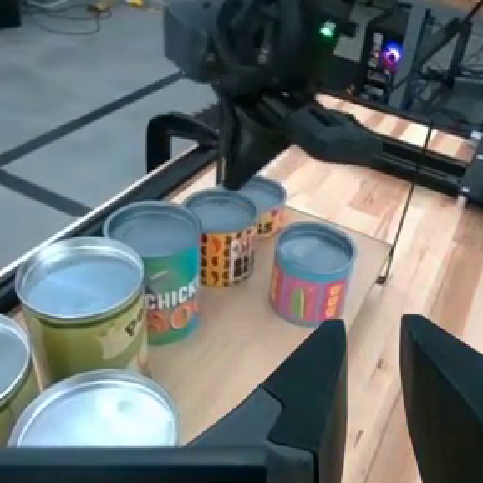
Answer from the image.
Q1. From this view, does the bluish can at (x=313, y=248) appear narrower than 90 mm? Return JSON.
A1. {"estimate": true}

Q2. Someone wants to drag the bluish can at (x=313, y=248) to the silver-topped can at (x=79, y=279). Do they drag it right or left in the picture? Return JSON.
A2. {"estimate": "left"}

